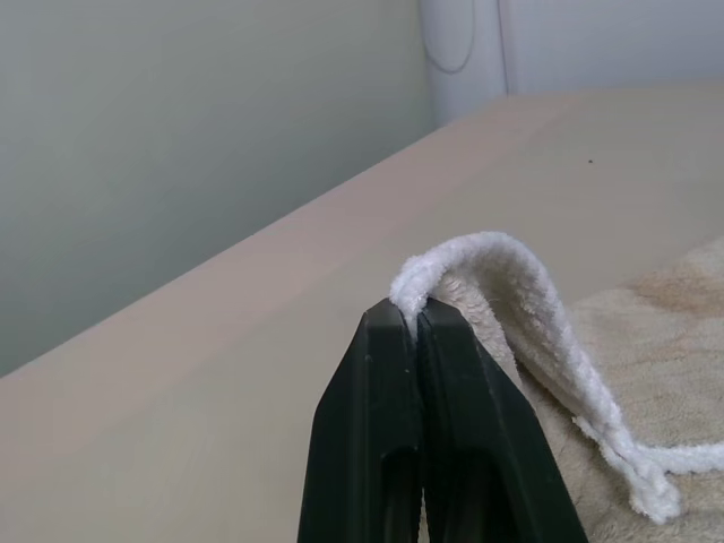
Q: Taking the spot at (406, 339) as the reference, how far behind it is the spot at (472, 301) in depth in cm?
A: 2.8 cm
Q: What is the depth value of the spot at (428, 272) in cm?
A: 9.2 cm
Q: So how far away from us is the spot at (656, 319) in this picture in cm?
A: 24.1 cm
